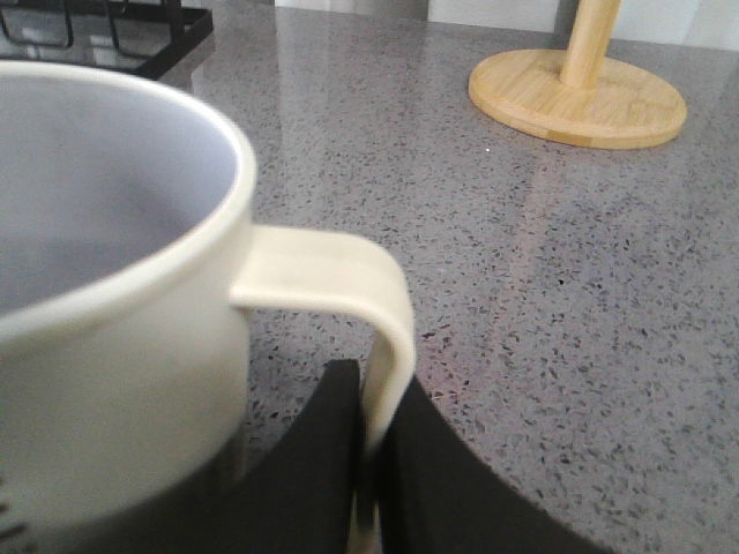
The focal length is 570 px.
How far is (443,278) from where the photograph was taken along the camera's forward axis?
21.8 cm

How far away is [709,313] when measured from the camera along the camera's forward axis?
0.214 metres

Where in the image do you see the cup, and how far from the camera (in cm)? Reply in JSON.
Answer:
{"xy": [109, 287], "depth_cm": 5.8}

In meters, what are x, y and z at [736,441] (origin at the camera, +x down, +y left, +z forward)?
(0.053, -0.110, 0.170)

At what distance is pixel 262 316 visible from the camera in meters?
0.195

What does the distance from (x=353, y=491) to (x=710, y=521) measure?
0.112 metres

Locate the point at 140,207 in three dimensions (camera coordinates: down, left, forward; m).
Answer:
(-0.011, 0.042, 0.107)

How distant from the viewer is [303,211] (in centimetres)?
24.7

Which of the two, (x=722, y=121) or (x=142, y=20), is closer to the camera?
(x=722, y=121)

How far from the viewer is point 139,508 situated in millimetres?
82

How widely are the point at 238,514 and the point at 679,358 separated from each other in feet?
0.583

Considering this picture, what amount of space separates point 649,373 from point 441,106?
0.686 ft

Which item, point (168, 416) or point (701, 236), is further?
point (701, 236)

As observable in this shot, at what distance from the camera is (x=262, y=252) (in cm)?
8.1

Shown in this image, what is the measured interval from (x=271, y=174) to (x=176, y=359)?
0.679 ft

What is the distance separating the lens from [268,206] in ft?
0.813

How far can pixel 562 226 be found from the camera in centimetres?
25.3

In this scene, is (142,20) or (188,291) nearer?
(188,291)
